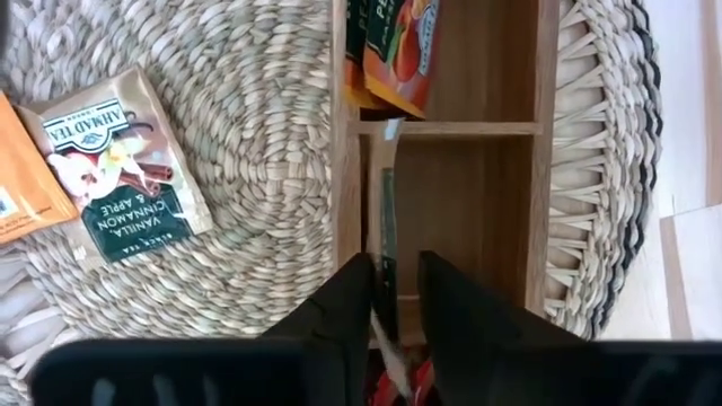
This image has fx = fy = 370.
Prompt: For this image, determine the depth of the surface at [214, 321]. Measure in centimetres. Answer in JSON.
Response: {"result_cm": 17.7}

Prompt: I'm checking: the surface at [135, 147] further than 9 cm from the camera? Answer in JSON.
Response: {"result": true}

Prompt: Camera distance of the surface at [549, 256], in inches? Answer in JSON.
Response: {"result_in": 7.6}

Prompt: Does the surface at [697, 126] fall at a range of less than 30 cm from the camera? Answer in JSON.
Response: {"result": true}

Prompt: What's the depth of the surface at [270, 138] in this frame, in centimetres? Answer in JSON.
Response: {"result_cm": 16.9}

